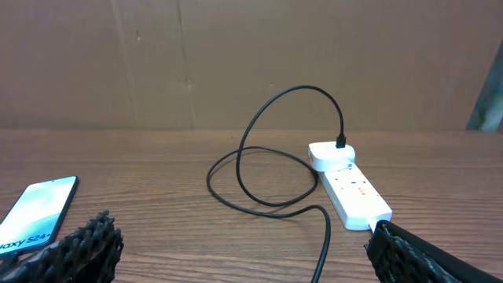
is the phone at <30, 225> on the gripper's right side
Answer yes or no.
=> no
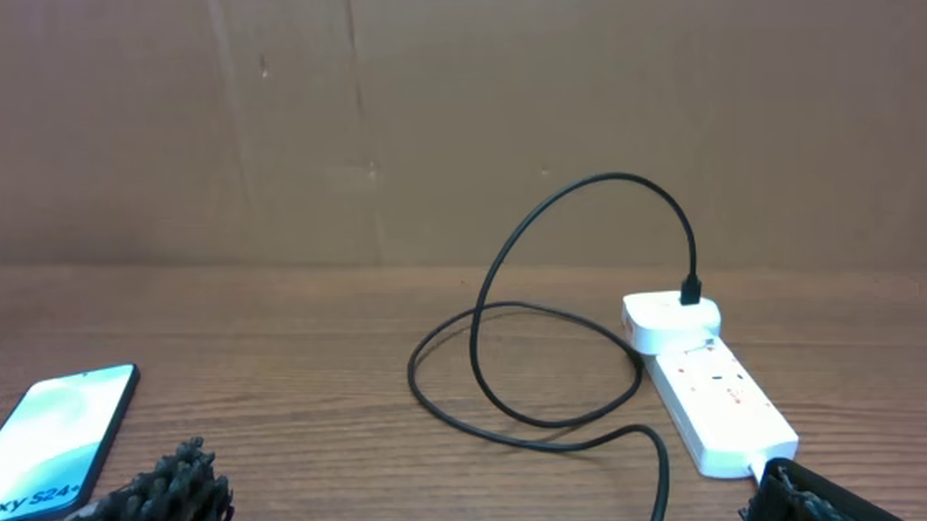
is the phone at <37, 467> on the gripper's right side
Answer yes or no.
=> no
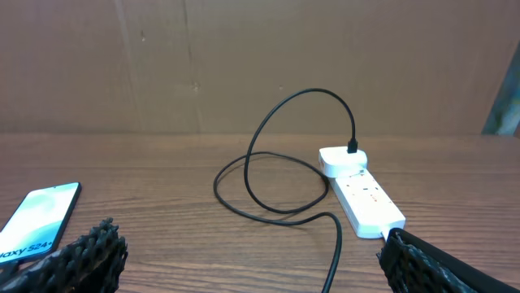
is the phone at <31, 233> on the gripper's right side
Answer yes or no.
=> no
